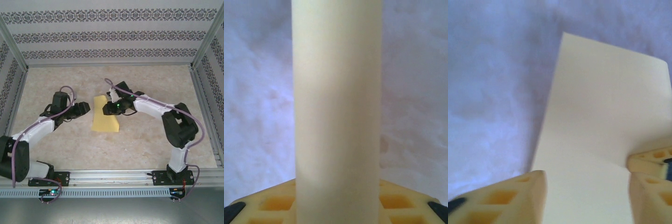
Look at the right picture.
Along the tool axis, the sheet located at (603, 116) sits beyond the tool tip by 8.0 cm.
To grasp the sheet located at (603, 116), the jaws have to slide right.
